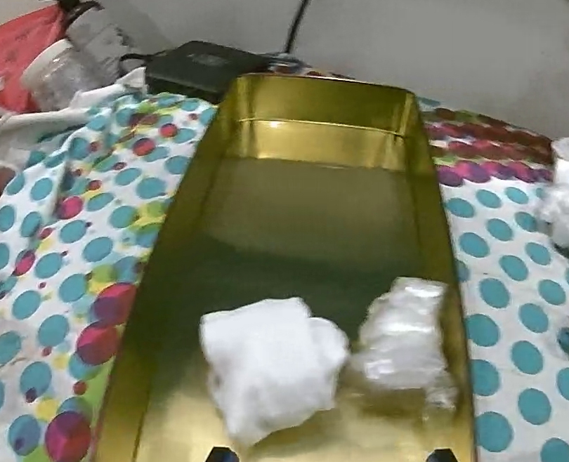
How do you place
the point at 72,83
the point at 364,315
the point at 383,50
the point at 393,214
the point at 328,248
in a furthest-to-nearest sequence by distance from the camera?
the point at 383,50 > the point at 72,83 > the point at 393,214 > the point at 328,248 > the point at 364,315

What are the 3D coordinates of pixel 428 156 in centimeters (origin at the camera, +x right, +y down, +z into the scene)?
(9.7, -5.5, 28.5)

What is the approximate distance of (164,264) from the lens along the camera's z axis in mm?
231

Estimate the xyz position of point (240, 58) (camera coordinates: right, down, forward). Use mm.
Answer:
(-53, -202, 470)

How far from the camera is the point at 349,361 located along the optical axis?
194 mm

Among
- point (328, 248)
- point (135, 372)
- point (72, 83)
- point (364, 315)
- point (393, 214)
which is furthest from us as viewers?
point (72, 83)

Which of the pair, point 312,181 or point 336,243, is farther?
point 312,181

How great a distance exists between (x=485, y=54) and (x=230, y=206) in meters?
0.326

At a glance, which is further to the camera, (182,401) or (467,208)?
(467,208)

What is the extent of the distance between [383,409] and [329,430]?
3.1cm

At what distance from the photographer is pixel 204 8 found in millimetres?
475

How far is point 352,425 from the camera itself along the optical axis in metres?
0.199

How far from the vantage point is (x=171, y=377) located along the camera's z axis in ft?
0.708

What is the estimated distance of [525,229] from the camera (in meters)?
0.315

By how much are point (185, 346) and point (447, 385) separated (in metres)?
0.141

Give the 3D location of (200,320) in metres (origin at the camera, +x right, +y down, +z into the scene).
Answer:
(-0.049, 0.050, 0.243)

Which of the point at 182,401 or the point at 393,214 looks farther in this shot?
the point at 393,214

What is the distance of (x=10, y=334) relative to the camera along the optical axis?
0.791 ft

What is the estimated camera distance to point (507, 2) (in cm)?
36.2

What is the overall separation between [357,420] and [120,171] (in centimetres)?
28.1

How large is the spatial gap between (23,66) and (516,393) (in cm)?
59.4

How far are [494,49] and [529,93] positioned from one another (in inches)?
2.56

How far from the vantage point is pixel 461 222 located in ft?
1.033
